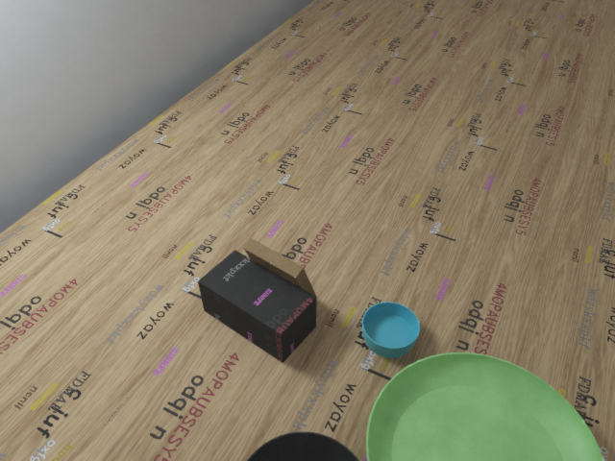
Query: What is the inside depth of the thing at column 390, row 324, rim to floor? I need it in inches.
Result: around 0.6 inches
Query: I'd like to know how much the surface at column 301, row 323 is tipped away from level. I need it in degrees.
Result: around 90 degrees
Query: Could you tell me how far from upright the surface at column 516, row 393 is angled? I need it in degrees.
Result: around 60 degrees
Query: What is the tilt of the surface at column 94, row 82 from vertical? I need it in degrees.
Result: around 0 degrees
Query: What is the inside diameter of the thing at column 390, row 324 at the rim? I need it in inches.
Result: around 2.1 inches
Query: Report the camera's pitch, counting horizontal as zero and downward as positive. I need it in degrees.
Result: around 43 degrees
